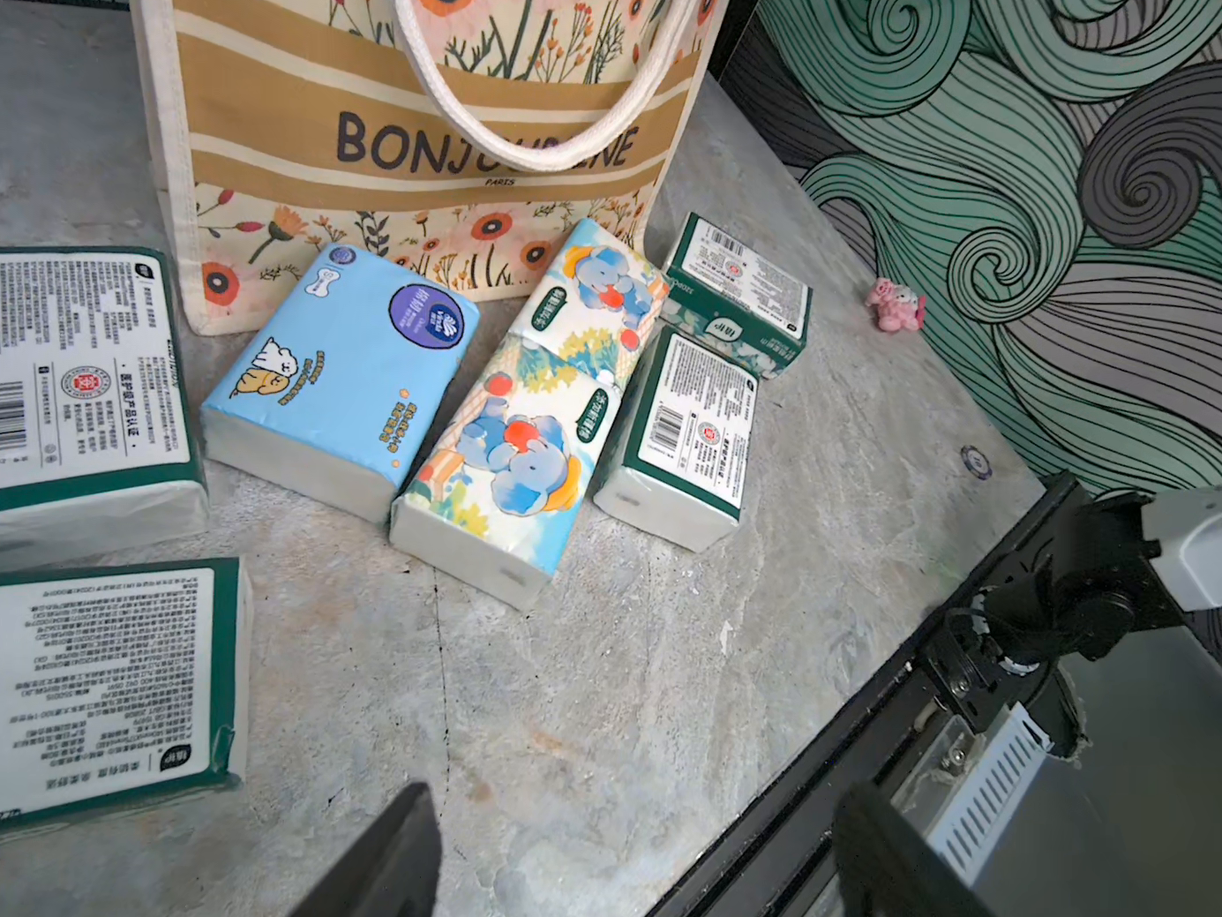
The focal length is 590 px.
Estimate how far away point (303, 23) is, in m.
0.270
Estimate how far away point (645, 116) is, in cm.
41.7
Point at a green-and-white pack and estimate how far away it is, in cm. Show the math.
Position in the image: (14, 707)
Edge pixels: (12, 578), (28, 815)
Size in the image = sqrt((28 - 12)^2 + (815 - 578)^2) = 238 px
True size: about 8.2 cm
Depth = focal length * true size / size in the image = 590 * 8.2 / 238 = 20.3 cm
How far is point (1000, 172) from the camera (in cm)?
70.3
